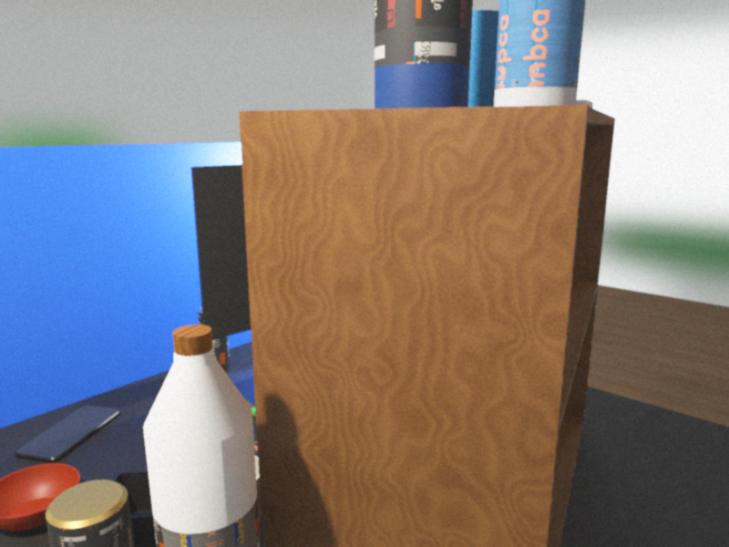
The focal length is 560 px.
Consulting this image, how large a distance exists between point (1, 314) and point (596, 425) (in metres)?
1.018

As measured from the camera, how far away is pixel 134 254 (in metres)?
1.130

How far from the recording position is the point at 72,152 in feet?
3.315

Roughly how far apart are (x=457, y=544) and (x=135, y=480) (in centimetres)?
42.9

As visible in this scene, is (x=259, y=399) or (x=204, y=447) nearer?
(x=204, y=447)

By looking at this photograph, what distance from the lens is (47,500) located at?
28.71 inches

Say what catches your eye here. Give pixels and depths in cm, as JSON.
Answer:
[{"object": "bottle", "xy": [201, 452], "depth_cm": 43.5}, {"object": "bowl", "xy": [33, 494], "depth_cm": 73.4}, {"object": "phone", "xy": [67, 434], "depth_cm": 87.8}]

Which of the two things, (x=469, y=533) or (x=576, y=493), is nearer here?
(x=469, y=533)

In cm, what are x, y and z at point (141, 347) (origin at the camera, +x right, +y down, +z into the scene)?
(-46.5, 15.5, 117.5)

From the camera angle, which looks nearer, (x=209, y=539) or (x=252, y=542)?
(x=209, y=539)

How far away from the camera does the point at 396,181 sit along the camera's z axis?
1.401ft

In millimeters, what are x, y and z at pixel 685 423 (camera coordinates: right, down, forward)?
(527, 246, 923)

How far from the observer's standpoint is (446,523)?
47.8 cm

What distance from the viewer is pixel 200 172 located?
0.950 meters

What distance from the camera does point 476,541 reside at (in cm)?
46.9

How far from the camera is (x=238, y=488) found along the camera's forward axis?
46.2cm

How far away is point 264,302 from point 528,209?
24.5cm

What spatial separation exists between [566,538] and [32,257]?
946 mm
